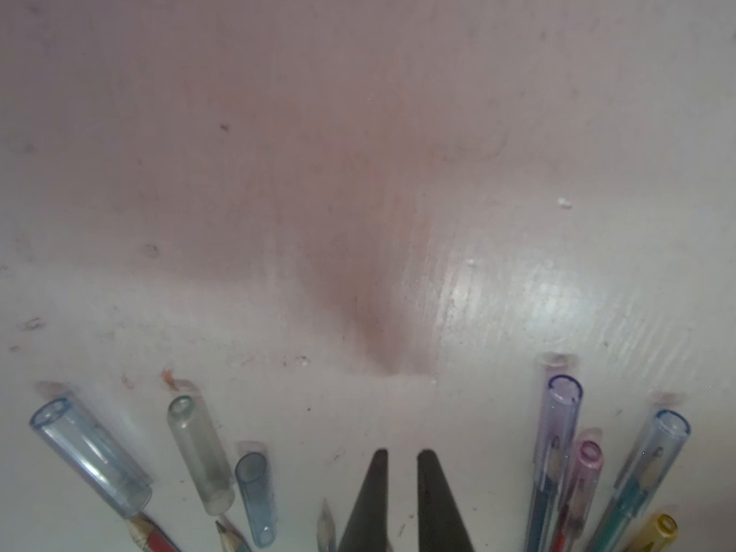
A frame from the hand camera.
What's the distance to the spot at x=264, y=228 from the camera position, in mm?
It's about 88mm away.

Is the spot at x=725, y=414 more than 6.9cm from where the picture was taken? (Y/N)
Y

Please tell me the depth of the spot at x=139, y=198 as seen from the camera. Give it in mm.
Somewhere near 86mm.

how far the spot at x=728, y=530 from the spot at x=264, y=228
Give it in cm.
The distance is about 23.0cm.

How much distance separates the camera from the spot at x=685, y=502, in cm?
The depth is 14.2cm.

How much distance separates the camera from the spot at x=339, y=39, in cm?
Depth: 6.7cm.

